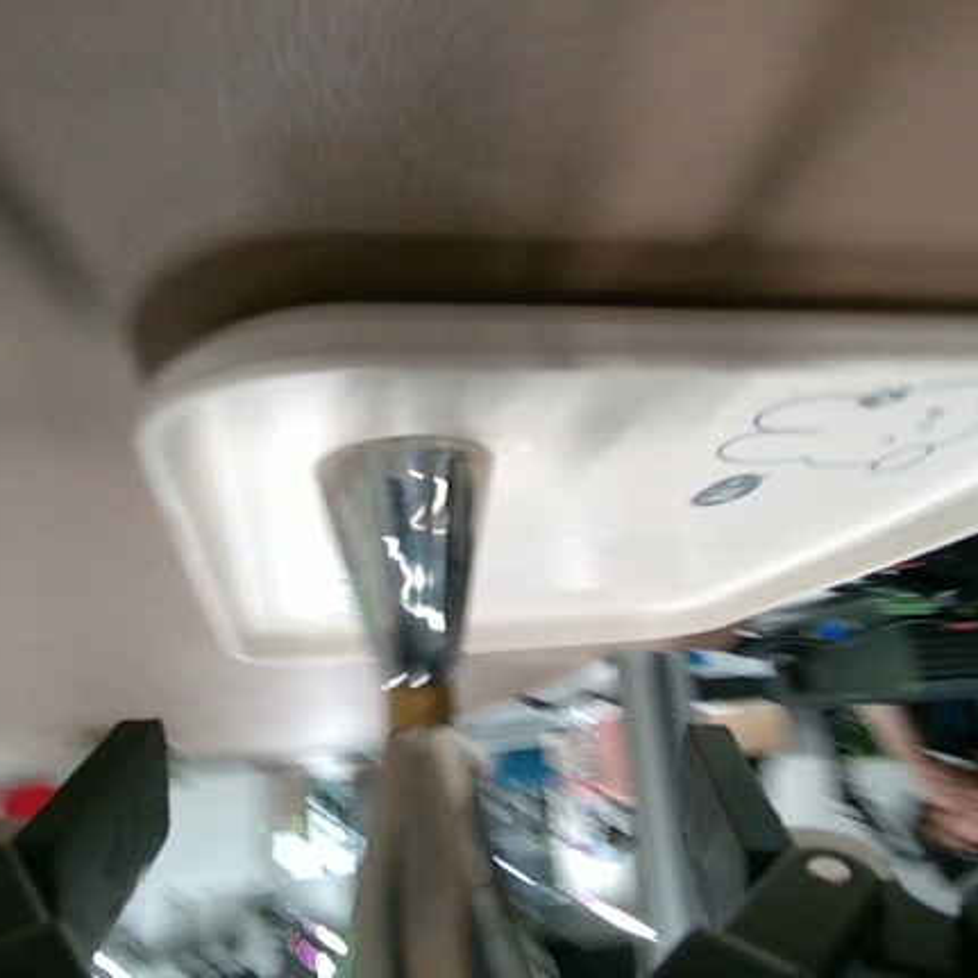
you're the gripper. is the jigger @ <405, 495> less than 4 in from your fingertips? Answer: Yes
